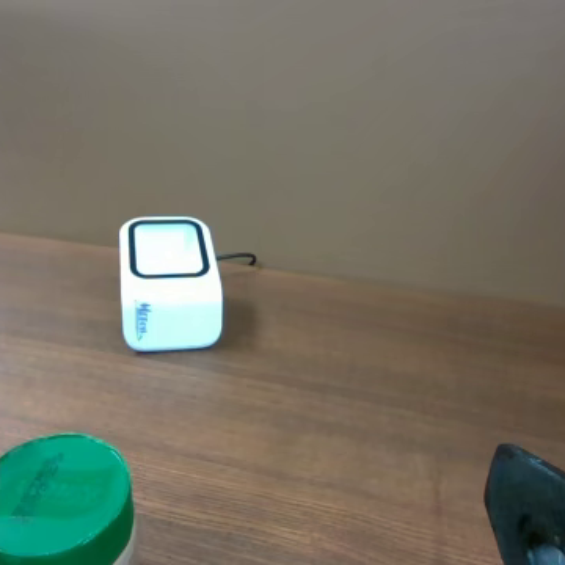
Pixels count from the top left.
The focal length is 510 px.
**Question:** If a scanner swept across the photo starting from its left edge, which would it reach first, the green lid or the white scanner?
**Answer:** the green lid

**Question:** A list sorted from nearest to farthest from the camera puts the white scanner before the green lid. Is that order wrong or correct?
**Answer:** wrong

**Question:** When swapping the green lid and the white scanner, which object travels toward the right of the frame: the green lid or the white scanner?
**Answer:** the green lid

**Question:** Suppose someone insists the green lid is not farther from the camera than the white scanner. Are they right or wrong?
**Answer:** right

